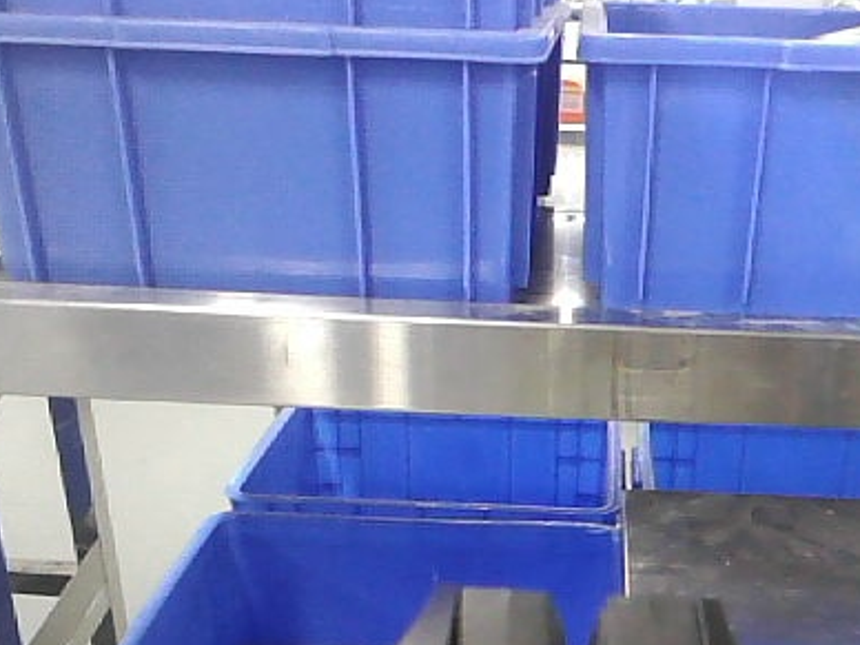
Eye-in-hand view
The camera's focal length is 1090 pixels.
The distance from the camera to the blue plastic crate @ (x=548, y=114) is 736 mm.
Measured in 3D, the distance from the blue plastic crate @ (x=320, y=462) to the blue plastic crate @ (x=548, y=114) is 815 mm.
